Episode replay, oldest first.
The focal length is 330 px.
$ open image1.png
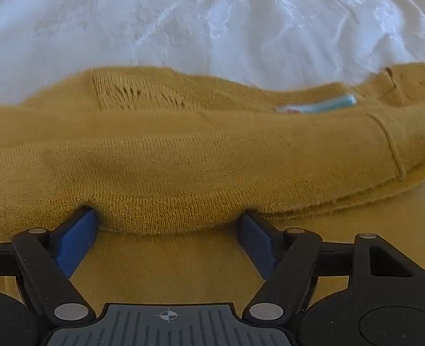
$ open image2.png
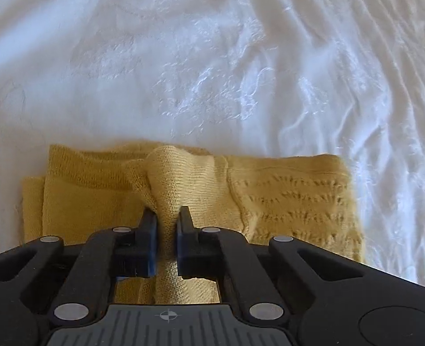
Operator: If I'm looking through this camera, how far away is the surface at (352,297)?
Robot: 7.0 cm
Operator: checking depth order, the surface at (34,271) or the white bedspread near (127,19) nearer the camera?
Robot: the surface at (34,271)
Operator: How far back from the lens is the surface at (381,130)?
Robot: 35.6 cm
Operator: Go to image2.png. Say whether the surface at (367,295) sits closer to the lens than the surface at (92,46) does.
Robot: yep
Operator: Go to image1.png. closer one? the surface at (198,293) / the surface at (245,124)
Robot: the surface at (198,293)
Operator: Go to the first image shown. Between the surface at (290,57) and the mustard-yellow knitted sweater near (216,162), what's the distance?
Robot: 13.6 cm
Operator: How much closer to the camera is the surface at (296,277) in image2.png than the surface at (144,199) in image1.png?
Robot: 6.1 cm
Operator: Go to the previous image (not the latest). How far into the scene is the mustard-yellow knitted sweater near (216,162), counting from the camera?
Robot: 15.0 cm
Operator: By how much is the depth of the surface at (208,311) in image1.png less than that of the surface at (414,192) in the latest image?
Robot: 28.2 cm
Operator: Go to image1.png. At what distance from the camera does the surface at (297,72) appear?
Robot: 23.3 cm
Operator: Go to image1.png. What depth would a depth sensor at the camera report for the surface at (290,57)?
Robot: 24.0 cm
